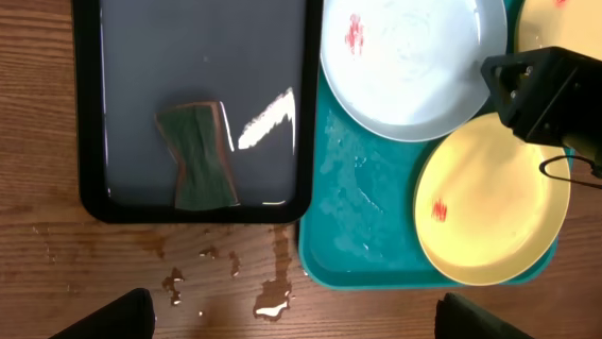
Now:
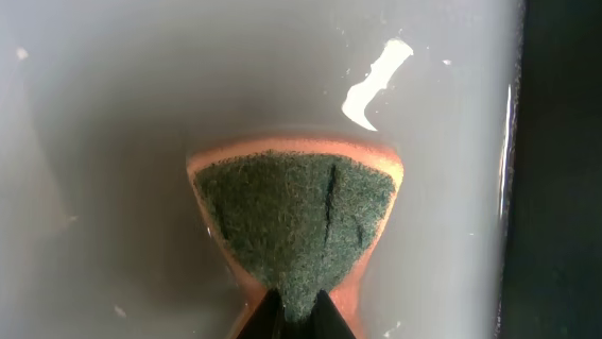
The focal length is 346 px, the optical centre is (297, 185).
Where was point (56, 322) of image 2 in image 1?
[145, 78]
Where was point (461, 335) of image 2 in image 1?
[288, 102]
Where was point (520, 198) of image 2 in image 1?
[306, 51]
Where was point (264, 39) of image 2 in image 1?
out of view
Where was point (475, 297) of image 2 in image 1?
[293, 88]
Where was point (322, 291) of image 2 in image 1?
on the gripper
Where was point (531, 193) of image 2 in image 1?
[308, 49]
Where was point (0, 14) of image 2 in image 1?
out of view
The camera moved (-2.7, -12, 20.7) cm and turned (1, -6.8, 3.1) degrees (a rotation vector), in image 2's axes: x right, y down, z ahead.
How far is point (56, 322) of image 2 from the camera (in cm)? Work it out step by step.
Same point in image 1: (145, 78)
Lens distortion: small
With the camera's turn undone = (145, 78) rotated by (-1, 6.8, -3.1) degrees = (187, 96)
Shift in y = 96 - 322 = -226 px
Pixels from centre = 96 - 185 = -89 px
Depth = (focal length * move down - pixels from centre * move ahead) / shift = (346 * (-12) - (-89) * 20.7) / (-226) = (-4152 - (-1842.3)) / (-226) = -2309.7 / (-226) = 10.2 cm
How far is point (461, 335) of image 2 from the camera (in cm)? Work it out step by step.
Same point in image 1: (288, 102)
Lens distortion: small
With the camera's turn undone = (288, 102) rotated by (-1, 6.8, -3.1) degrees = (325, 108)
Shift in y = 108 - 335 = -227 px
Pixels from centre = 108 - 185 = -77 px
Depth = (focal length * move down - pixels from centre * move ahead) / shift = (346 * (-12) - (-77) * 20.7) / (-227) = (-4152 - (-1593.9)) / (-227) = -2558.1 / (-227) = 11.3 cm
